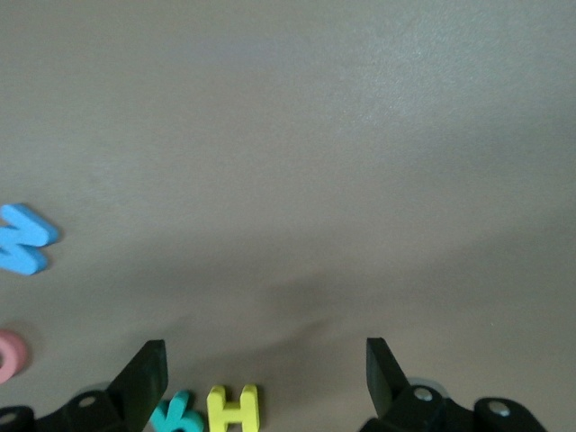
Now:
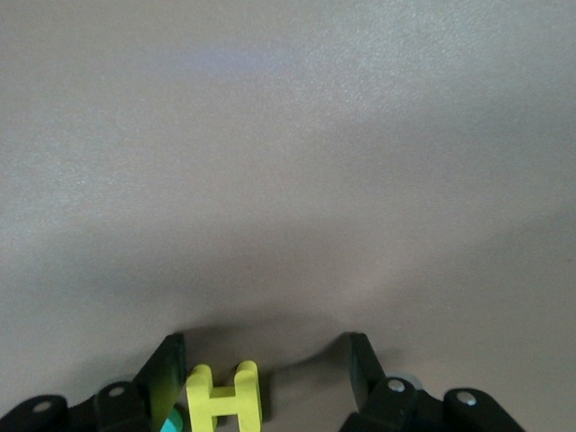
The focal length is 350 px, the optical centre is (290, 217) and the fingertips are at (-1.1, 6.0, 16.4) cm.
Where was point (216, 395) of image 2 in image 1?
[228, 407]
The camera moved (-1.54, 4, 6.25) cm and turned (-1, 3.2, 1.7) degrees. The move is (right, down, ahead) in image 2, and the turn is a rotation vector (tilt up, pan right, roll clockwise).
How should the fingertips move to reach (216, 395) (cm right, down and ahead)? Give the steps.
In image 1: (228, 407)
Lens distortion: small, but the shift is too small to rely on once the turn is undone
Depth ≈ 14.7 cm
Right of the camera = (x - centre x) × depth / focal length = (216 - 290) × 14.7 / 350 = -3.1 cm
Down from the camera = (y - centre y) × depth / focal length = (395 - 217) × 14.7 / 350 = 7.5 cm
Offset = (right, down, depth) - fingertips = (-3.1, 7.5, 14.7) - (-1.1, 6.0, 16.4) = (-2.0, 1.5, -1.7) cm
Is that point where the fingertips would close? maybe
